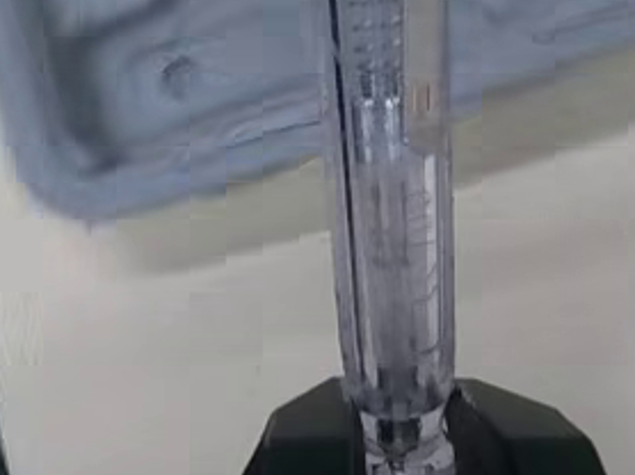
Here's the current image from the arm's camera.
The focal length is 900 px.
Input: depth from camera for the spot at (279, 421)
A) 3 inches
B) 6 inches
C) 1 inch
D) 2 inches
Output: A)
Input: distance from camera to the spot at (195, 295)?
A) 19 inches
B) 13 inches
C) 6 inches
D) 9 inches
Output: C)
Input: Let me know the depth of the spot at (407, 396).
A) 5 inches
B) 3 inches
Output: B)
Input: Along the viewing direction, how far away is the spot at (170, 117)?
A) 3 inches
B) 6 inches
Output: B)
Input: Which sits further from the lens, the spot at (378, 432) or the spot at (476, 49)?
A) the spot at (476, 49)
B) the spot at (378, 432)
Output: A)
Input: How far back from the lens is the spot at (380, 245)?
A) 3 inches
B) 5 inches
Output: A)
